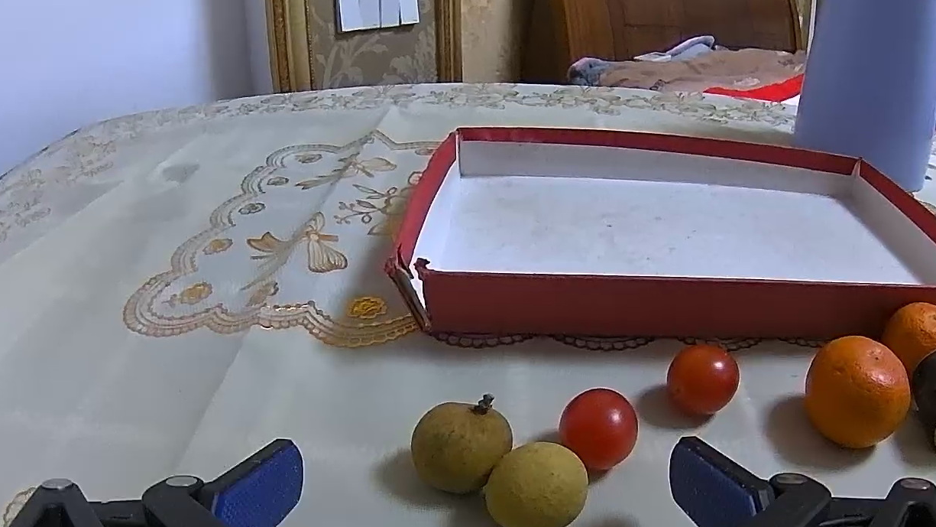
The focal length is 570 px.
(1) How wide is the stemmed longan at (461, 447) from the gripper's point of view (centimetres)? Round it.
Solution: 3 centimetres
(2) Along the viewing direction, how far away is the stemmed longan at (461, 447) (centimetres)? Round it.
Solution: 16 centimetres
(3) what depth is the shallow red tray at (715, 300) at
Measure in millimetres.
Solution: 223 millimetres
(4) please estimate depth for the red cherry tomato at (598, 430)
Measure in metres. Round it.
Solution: 0.17 metres
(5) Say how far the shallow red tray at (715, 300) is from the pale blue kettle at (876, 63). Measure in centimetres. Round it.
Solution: 37 centimetres
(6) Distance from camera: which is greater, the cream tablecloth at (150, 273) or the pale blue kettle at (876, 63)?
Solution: The pale blue kettle
